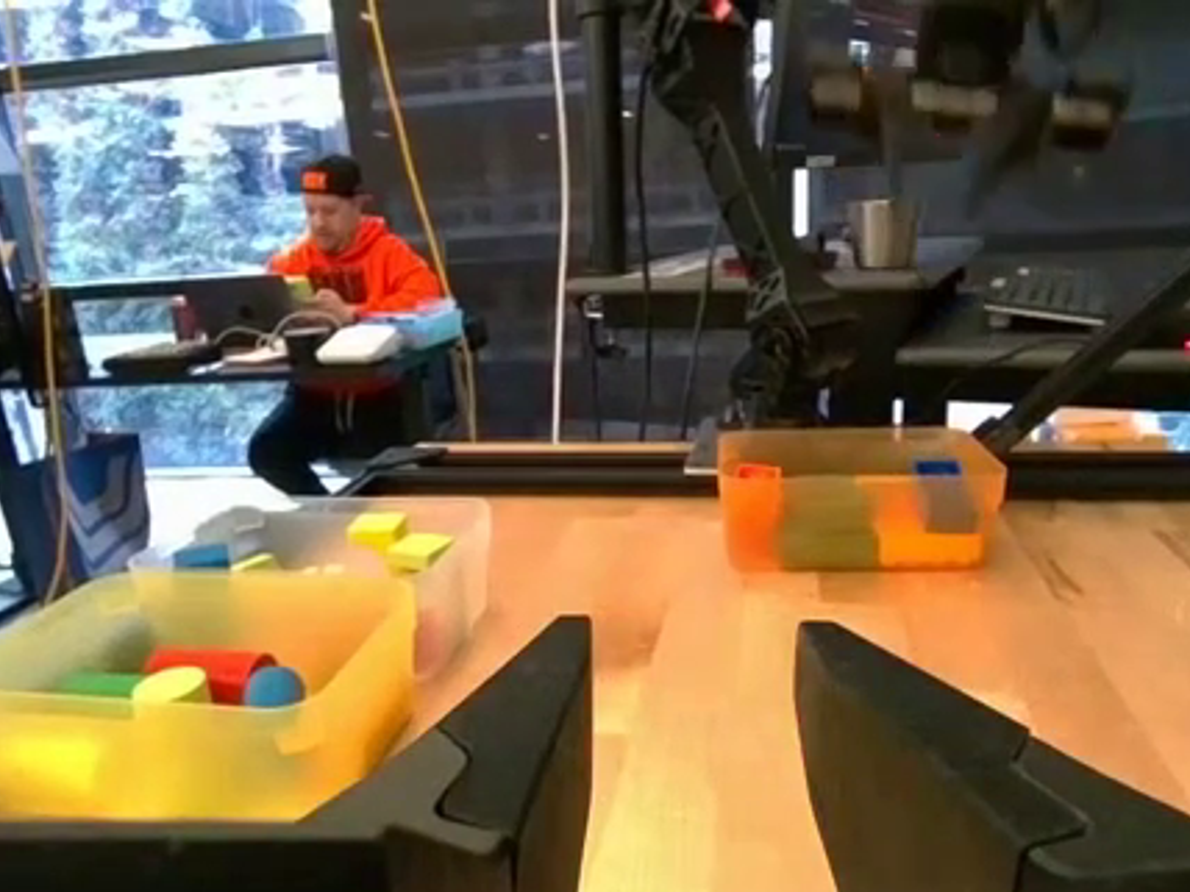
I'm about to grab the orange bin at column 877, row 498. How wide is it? It's about 17.9 cm across.
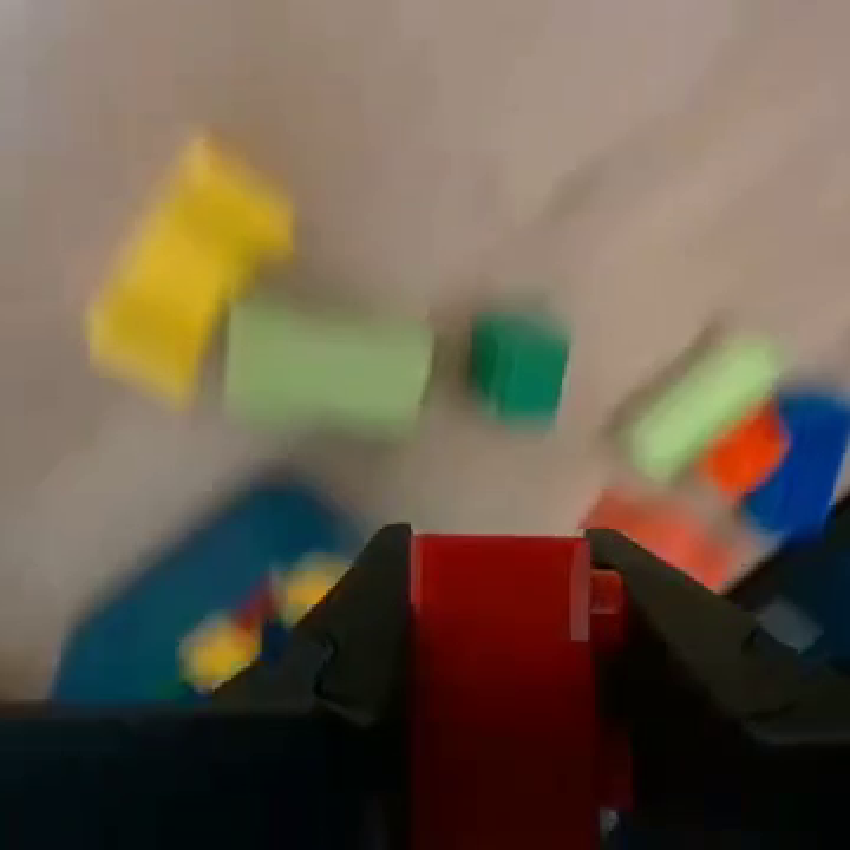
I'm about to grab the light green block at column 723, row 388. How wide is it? It's about 2.6 cm across.
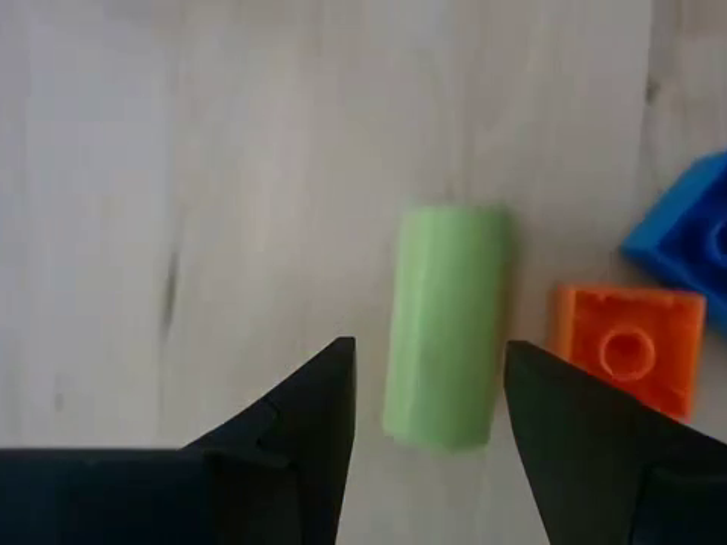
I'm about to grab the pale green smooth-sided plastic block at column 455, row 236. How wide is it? It's about 2.9 cm across.
